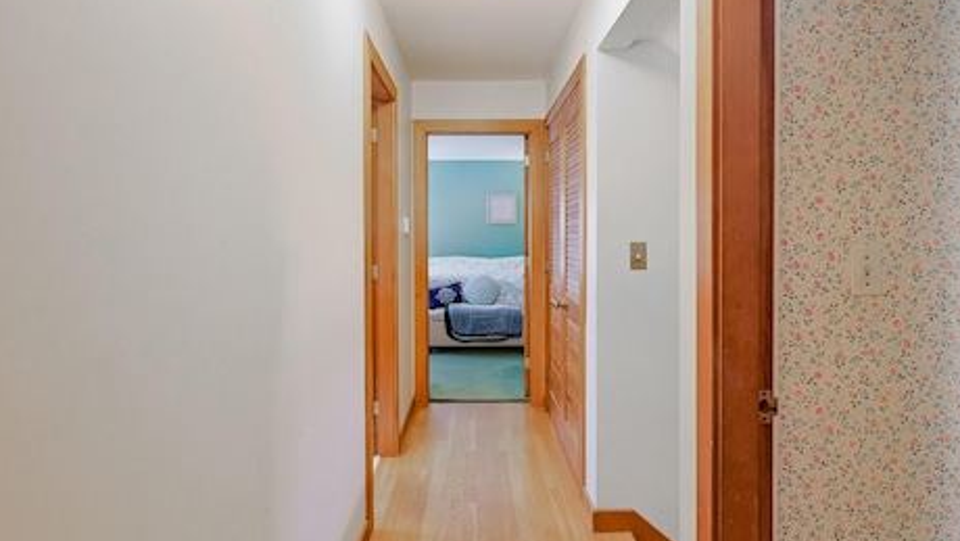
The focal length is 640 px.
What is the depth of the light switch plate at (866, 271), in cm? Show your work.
Edge pixels: (868, 241), (868, 295)
Real size ≈ 11.4 cm
Size in the image = 295 − 241 = 54 px
Distance from the camera = focal length × real size ÷ size in the image = 640 × 11.4 ÷ 54 = 135.1 cm
